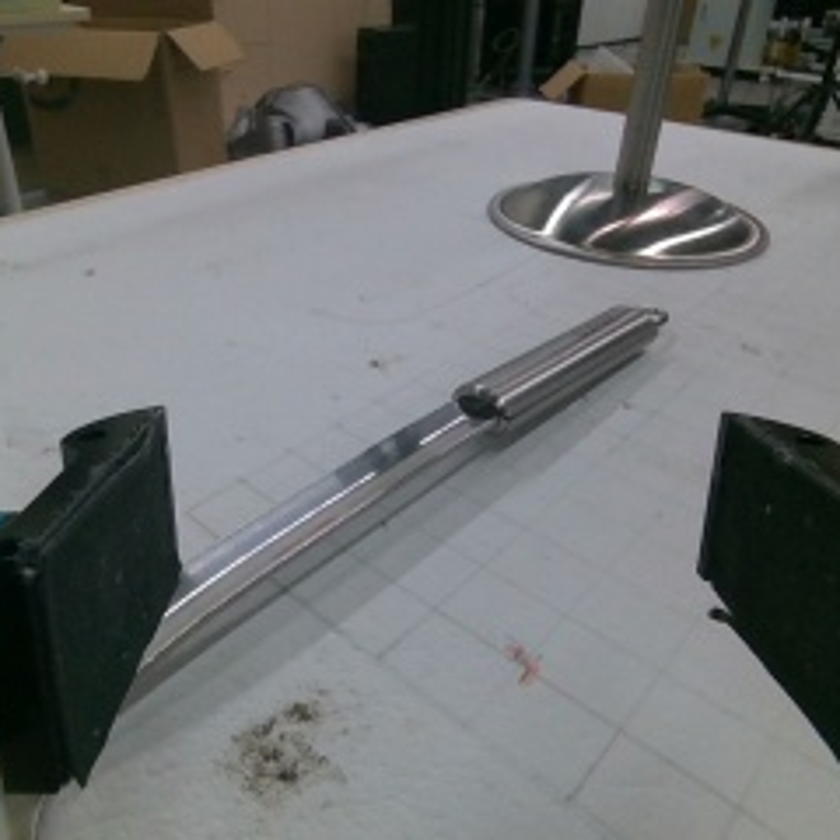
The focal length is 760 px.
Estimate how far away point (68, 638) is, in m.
0.071
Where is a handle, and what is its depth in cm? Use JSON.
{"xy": [393, 460], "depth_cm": 21.9}
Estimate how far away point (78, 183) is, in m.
2.299
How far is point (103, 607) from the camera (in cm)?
7.8
